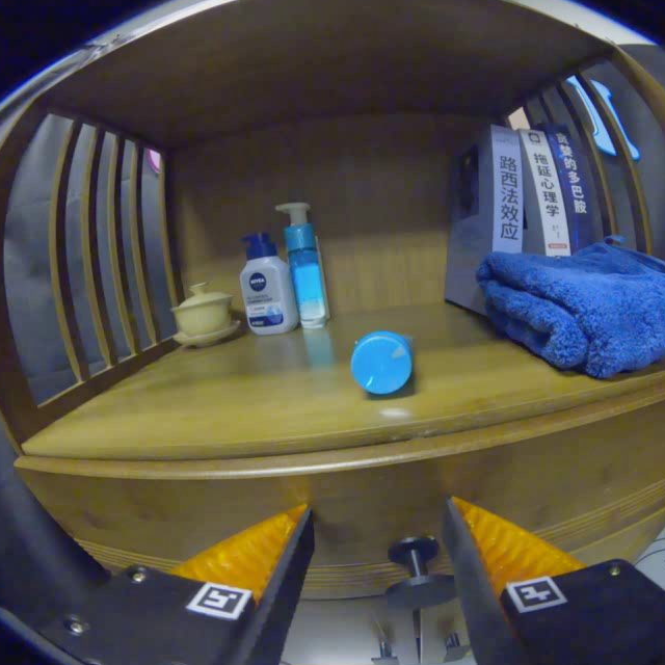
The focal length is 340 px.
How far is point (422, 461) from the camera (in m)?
0.135
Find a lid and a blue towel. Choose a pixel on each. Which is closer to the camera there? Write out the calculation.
Lid: at (382, 351), depth ~ 17.2 cm
Blue towel: at (604, 308), depth ~ 15.1 cm
Compare the depths: 15.1 < 17.2
Answer: blue towel
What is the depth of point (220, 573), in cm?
7.8
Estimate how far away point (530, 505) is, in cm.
15.1
